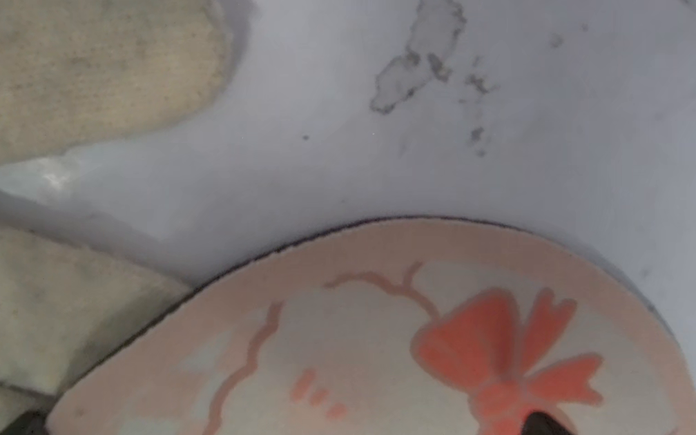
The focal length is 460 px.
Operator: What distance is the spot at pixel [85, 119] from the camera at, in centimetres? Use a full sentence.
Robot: The camera sees the spot at pixel [85, 119] at a depth of 7.0 centimetres.
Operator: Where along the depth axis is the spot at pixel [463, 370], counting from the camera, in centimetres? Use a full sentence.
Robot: The z-distance from the camera to the spot at pixel [463, 370] is 10.5 centimetres.
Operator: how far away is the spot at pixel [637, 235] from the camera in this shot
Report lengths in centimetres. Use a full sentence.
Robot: Relative to the camera, the spot at pixel [637, 235] sits at a depth of 10.6 centimetres.
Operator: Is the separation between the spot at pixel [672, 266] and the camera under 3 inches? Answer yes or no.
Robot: no
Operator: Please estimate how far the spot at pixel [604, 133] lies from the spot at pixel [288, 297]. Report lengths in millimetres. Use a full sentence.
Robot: The spot at pixel [604, 133] and the spot at pixel [288, 297] are 68 millimetres apart.
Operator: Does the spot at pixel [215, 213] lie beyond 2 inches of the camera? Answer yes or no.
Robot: yes
